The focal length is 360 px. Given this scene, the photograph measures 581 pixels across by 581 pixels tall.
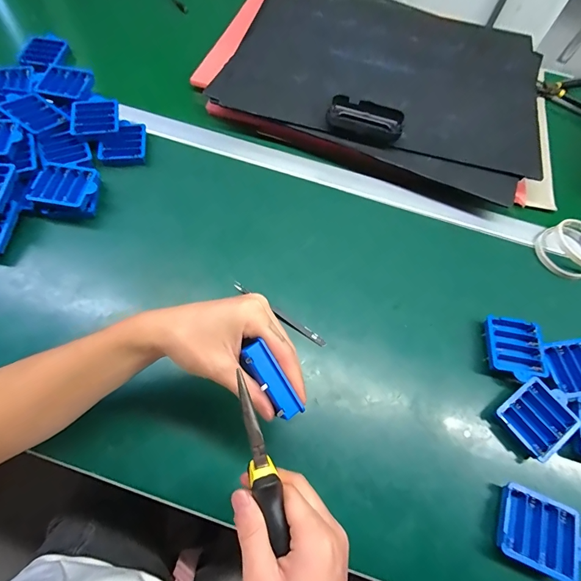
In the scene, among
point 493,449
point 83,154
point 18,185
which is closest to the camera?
point 493,449

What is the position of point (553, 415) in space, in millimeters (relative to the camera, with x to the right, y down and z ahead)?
(291, 138, 395)

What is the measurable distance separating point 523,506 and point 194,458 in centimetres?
33.3

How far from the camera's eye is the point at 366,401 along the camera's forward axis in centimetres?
40.6

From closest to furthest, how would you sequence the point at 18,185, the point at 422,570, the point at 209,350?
the point at 209,350, the point at 422,570, the point at 18,185

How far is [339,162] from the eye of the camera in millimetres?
551

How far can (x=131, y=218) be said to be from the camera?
49.3 cm

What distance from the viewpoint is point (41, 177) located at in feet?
1.53

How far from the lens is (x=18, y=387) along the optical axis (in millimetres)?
287

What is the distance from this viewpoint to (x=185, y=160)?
53.3cm

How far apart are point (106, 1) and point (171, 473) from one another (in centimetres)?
111.7

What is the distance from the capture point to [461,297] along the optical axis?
468mm

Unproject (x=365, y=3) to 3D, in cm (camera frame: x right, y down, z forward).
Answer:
(13.8, -53.2, 66.1)

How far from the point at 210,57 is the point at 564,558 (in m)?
0.81

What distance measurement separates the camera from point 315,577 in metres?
0.21

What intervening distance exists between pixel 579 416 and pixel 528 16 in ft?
3.19

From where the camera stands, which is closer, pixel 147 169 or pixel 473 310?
pixel 473 310

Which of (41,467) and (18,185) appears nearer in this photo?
(18,185)

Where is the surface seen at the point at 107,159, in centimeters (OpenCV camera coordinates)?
(-26.4, -18.9, 51.6)

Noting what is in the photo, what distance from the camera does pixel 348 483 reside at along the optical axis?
367mm

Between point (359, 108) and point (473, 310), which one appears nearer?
point (473, 310)

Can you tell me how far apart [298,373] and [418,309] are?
0.802 feet

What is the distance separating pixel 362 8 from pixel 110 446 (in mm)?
798
